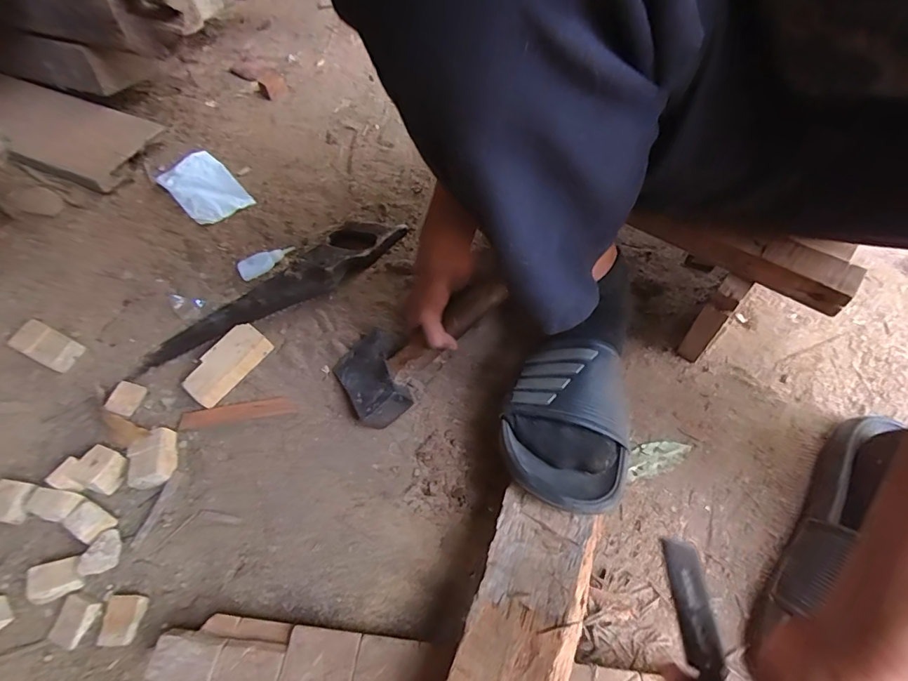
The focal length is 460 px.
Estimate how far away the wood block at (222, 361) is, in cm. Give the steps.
Edges: (192, 398), (260, 332)
Physical size ~ 11.7 cm
Size in the image = sqrt((260 - 192)**2 + (398 - 332)**2) = 95 px
Distance = focal length * physical size / size in the image = 460 * 11.7 / 95 = 56.7 cm
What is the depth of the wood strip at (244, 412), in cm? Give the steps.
Edges: (179, 422), (294, 403)
Physical size ~ 13.8 cm
Size in the image = sqrt((294 - 179)**2 + (422 - 403)**2) = 117 px
Distance = focal length * physical size / size in the image = 460 * 13.8 / 117 = 54.3 cm
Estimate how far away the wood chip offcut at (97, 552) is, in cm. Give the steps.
Edges: (118, 530), (78, 573)
Physical size ~ 5.8 cm
Size in the image = sqrt((118 - 78)**2 + (573 - 530)**2) = 59 px
Distance = focal length * physical size / size in the image = 460 * 5.8 / 59 = 45.2 cm
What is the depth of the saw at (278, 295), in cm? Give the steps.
Edges: (131, 378), (368, 223)
Physical size ~ 38.3 cm
Size in the image = sqrt((368 - 131)**2 + (378 - 223)**2) = 283 px
Distance = focal length * physical size / size in the image = 460 * 38.3 / 283 = 62.3 cm
